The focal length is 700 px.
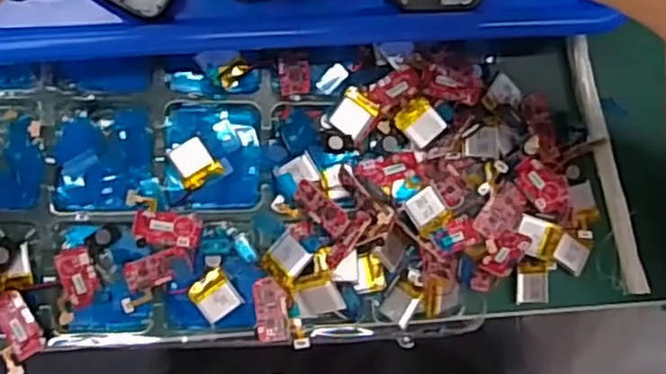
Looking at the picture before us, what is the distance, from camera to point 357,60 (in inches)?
13.31

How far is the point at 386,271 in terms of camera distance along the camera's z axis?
1.097 feet

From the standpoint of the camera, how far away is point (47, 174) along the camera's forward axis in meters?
0.316

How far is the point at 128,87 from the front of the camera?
323mm

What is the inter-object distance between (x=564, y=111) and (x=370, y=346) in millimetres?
193

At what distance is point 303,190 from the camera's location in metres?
0.322

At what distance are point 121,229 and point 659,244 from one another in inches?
10.63

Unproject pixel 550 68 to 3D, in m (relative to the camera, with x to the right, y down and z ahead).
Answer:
(0.113, -0.062, 0.363)

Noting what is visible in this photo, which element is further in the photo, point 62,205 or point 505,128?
point 505,128

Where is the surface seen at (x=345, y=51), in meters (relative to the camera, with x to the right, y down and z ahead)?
(0.006, -0.065, 0.337)

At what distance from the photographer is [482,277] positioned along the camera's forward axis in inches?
13.03

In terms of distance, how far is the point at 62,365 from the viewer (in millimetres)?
502

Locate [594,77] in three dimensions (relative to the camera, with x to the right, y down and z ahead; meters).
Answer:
(0.132, -0.055, 0.353)

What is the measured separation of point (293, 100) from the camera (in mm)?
329

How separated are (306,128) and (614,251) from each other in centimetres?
17.3

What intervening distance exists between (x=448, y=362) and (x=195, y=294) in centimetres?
20.6

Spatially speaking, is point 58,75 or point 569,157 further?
point 569,157

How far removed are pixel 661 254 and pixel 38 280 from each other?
1.009 ft

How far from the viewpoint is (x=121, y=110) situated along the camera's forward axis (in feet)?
1.063

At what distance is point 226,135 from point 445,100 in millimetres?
104
